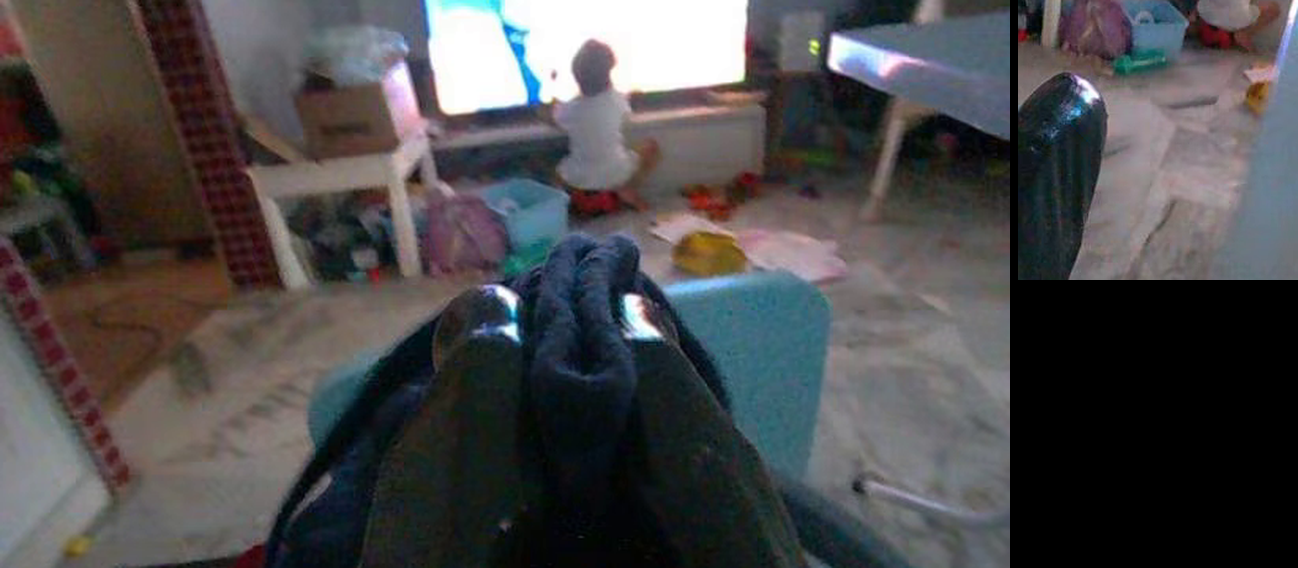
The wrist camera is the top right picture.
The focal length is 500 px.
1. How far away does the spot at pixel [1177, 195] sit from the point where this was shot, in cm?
Roughly 135.6 centimeters.
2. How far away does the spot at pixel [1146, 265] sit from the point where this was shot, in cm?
Roughly 115.5 centimeters.
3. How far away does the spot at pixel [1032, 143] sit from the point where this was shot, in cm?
Roughly 7.7 centimeters.
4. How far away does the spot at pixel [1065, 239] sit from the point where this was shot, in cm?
Roughly 8.5 centimeters.
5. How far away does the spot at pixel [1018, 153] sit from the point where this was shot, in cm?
Roughly 7.5 centimeters.
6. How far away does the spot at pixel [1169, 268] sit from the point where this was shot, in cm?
Roughly 115.7 centimeters.
